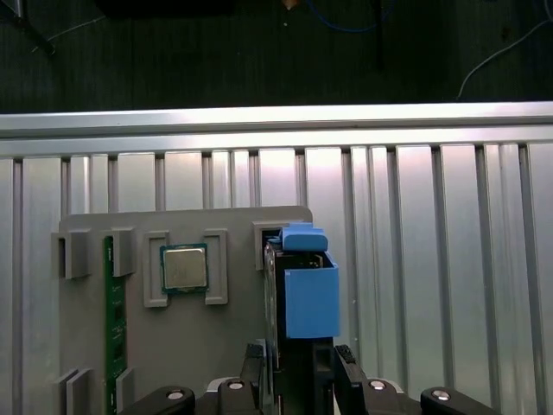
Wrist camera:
required jaw opening for the square metal-capped processor chip (m): 0.034
distance camera to the square metal-capped processor chip (m): 0.264
the green circuit strip depth from viewpoint (m): 0.257
